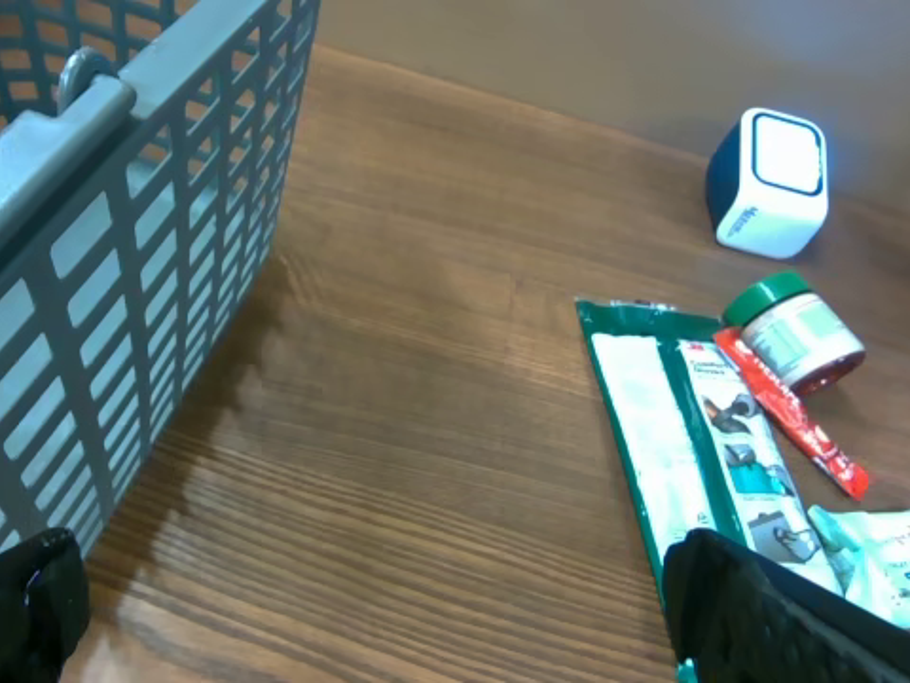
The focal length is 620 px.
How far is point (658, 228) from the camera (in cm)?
60.4
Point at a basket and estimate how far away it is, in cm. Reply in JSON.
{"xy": [31, 181], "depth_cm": 13.1}
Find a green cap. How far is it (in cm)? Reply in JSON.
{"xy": [772, 291], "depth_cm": 49.5}
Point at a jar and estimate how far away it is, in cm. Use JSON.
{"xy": [802, 340], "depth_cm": 46.8}
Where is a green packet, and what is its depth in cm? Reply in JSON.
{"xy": [709, 480], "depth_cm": 42.4}
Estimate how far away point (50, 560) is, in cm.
8.6
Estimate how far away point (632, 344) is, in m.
0.495
